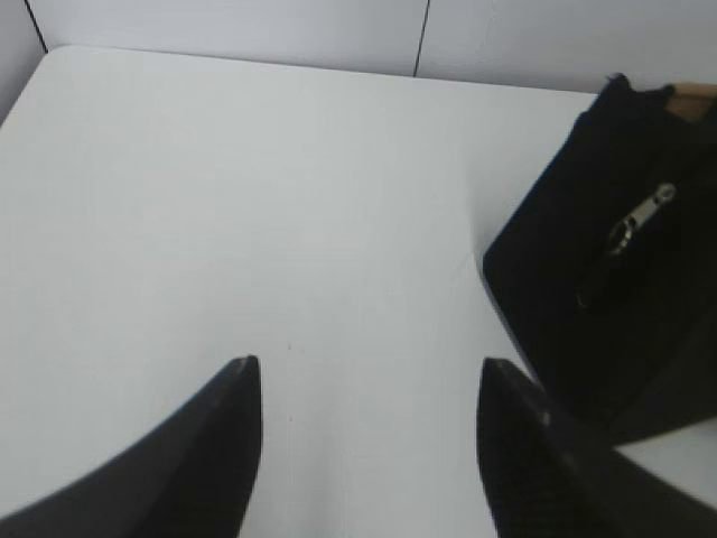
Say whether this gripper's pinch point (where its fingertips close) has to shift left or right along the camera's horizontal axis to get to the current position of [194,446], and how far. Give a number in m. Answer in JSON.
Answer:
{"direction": "left", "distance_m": 0.027}

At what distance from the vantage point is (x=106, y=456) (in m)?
0.32

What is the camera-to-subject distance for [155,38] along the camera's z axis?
0.58 meters

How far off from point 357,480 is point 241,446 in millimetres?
251

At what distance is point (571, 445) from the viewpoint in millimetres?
83

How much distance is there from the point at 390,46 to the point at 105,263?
0.37 m

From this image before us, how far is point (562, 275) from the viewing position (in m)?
0.34

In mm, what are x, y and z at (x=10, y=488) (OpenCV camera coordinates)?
(-194, 132, 309)

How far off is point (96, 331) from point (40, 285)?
5.8 cm

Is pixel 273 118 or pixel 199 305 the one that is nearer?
pixel 199 305

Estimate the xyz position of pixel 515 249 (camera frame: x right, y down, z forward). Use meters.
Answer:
(0.110, -0.001, 0.388)

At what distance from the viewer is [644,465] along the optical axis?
35.5 cm

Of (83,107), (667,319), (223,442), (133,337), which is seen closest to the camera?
(223,442)

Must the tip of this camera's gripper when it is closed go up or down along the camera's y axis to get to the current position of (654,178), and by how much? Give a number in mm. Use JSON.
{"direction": "up", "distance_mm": 68}

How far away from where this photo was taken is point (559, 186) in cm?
33.7

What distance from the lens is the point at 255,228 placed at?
0.45 m

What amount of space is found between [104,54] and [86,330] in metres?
0.33

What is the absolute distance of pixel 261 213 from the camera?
0.46 metres

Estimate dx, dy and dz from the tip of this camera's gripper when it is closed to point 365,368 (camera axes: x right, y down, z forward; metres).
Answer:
(0.003, 0.049, 0.258)

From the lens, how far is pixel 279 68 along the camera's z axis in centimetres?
58.7

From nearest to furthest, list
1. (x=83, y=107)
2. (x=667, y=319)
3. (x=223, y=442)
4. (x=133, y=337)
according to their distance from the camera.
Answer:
(x=223, y=442)
(x=667, y=319)
(x=133, y=337)
(x=83, y=107)

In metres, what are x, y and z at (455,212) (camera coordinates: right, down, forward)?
(0.085, -0.033, 0.481)

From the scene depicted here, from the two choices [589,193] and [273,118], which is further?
[273,118]

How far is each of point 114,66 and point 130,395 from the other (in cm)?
36.2

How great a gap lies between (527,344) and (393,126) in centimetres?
26.2

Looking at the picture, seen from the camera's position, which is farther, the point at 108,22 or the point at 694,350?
the point at 108,22

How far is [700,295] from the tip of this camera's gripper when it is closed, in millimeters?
213
